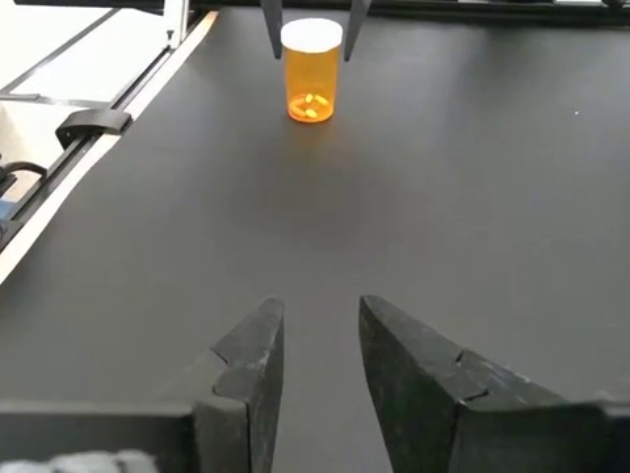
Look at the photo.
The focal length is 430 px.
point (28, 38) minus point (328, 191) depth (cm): 203.9
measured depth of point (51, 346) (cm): 20.5
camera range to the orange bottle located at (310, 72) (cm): 31.8
